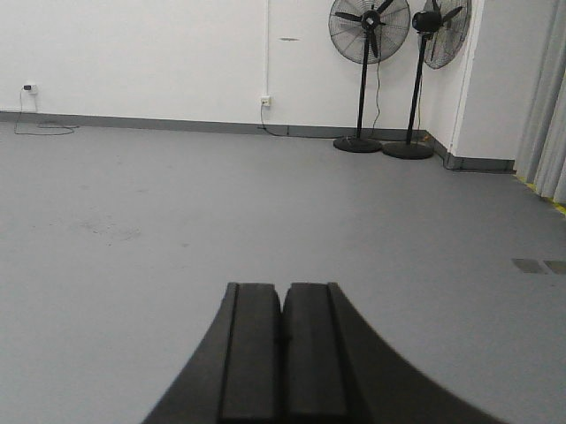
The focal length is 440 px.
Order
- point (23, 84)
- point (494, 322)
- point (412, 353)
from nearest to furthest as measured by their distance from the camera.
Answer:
point (412, 353)
point (494, 322)
point (23, 84)

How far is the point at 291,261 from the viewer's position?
1.91 m

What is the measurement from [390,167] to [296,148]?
761 millimetres

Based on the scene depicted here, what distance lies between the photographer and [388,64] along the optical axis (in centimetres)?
356.1

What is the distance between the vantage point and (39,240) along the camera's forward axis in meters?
2.02

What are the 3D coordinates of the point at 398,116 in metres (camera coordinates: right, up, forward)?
(0.981, 0.691, 3.710)

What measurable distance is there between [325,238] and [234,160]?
129.2 cm

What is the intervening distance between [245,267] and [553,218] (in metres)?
1.74

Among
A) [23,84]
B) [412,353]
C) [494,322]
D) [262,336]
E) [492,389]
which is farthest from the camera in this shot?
[23,84]

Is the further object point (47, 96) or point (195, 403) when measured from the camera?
point (47, 96)

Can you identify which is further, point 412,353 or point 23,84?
point 23,84

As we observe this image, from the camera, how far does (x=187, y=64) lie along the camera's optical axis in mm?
3693

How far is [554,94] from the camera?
2542mm

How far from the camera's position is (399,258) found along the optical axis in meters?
1.97

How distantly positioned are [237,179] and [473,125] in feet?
5.33

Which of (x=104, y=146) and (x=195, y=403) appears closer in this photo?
(x=195, y=403)

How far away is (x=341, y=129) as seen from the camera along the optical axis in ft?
12.46

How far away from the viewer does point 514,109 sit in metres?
2.90

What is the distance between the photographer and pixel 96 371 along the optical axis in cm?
131.3

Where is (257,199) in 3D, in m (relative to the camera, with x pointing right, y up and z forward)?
(-0.142, -0.009, 2.535)

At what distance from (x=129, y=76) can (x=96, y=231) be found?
2.09 meters

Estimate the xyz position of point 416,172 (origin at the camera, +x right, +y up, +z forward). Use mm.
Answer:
(929, 173, 3028)

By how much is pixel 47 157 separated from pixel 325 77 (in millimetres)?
2212
